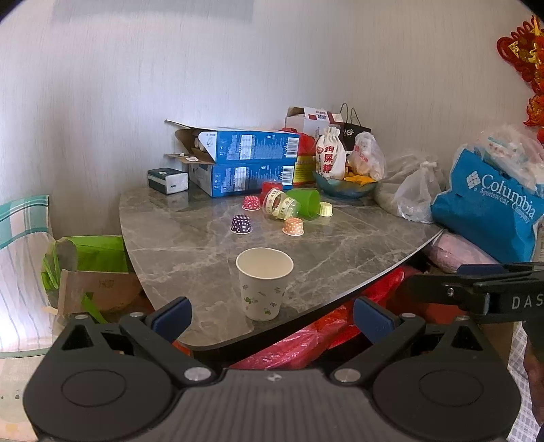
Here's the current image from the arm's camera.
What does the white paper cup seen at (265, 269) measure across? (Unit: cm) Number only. 5.9
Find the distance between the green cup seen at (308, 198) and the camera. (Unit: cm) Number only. 62.9
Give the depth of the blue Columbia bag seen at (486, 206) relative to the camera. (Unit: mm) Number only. 541
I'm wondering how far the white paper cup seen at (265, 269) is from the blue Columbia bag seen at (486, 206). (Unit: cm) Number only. 68.5
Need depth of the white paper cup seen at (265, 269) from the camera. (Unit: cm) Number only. 33.3
